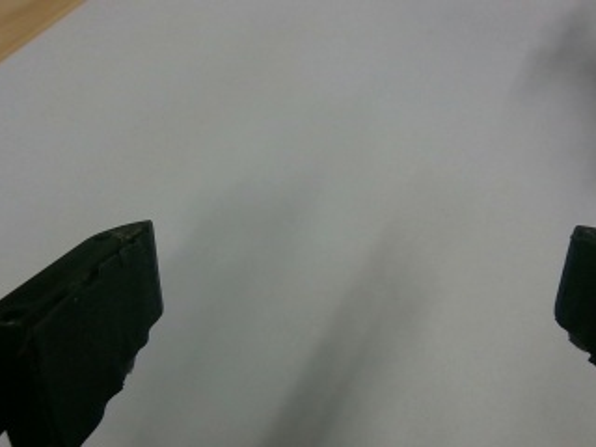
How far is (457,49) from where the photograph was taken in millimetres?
291

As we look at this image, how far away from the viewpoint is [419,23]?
0.305 meters

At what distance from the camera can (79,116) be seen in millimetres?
265

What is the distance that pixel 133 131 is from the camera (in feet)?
0.851

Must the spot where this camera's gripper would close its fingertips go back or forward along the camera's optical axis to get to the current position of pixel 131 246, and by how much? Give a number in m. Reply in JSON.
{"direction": "back", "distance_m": 0.034}

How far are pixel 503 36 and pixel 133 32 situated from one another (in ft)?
0.907

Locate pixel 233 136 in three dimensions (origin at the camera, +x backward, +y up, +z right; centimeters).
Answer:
(-25.7, 5.4, -4.0)

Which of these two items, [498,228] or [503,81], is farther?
[503,81]

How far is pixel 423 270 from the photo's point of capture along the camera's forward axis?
213mm

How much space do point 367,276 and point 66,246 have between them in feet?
0.533

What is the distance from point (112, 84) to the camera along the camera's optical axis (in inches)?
10.91

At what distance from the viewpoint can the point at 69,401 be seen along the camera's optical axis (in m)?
0.064

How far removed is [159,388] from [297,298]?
76 millimetres

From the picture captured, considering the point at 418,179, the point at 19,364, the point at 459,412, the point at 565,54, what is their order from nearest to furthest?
the point at 19,364
the point at 459,412
the point at 418,179
the point at 565,54

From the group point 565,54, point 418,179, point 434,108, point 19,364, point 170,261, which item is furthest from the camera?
point 565,54

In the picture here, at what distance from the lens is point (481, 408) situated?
0.182 metres

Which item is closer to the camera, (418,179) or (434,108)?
(418,179)

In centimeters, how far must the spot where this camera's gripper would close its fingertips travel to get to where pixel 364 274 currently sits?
10.4

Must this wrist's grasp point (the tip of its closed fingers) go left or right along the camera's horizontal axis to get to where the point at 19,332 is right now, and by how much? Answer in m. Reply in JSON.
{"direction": "left", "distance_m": 0.053}

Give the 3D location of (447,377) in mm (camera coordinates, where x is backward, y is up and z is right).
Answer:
(-189, -74, 72)

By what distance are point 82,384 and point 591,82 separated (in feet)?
1.129

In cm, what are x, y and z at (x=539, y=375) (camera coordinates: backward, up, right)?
(-18.8, -7.4, 11.7)

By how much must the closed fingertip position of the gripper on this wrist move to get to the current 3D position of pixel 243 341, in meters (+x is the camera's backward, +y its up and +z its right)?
(-0.086, -0.050, -0.043)

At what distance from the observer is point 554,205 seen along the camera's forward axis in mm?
230

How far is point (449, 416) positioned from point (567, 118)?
21.0 centimetres
